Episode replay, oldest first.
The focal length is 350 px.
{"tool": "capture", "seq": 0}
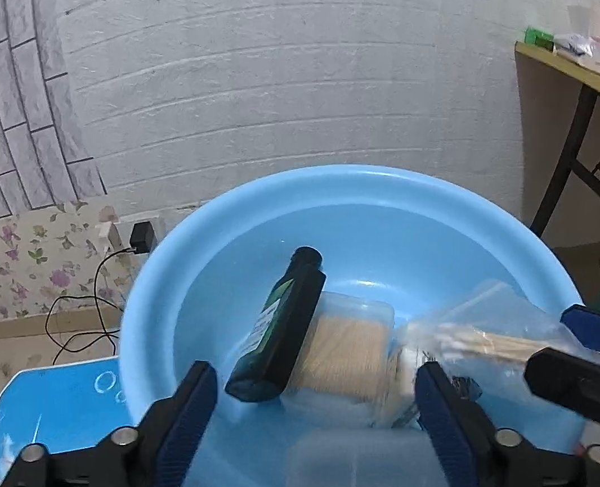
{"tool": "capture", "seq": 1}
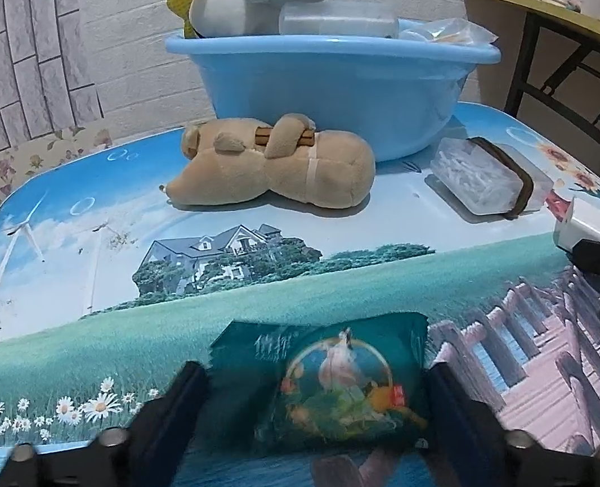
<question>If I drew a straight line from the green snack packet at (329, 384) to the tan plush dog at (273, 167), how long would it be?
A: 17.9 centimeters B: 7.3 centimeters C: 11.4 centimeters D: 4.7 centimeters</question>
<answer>C: 11.4 centimeters</answer>
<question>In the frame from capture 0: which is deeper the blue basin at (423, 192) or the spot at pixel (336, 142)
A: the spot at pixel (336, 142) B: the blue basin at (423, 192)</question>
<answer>A: the spot at pixel (336, 142)</answer>
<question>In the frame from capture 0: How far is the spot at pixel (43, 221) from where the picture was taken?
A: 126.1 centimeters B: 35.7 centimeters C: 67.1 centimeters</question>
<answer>C: 67.1 centimeters</answer>
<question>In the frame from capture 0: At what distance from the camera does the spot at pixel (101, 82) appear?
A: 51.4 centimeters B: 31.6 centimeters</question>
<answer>A: 51.4 centimeters</answer>
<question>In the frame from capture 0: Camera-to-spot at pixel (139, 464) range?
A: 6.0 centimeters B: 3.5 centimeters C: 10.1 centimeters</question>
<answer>A: 6.0 centimeters</answer>
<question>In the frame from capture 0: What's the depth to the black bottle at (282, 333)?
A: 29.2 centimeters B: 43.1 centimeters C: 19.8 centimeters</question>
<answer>C: 19.8 centimeters</answer>
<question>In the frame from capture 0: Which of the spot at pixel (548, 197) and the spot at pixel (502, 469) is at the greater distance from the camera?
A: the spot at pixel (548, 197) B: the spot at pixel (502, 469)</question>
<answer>A: the spot at pixel (548, 197)</answer>
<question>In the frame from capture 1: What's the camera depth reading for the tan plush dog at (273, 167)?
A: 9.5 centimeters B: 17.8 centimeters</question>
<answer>B: 17.8 centimeters</answer>
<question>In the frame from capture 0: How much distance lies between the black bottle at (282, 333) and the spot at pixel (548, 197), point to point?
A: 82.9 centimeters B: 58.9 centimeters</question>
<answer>A: 82.9 centimeters</answer>
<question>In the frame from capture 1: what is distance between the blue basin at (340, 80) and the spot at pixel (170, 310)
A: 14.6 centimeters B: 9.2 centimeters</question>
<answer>A: 14.6 centimeters</answer>
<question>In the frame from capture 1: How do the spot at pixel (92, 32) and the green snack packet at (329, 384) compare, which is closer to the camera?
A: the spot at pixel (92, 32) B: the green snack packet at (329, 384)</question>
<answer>B: the green snack packet at (329, 384)</answer>
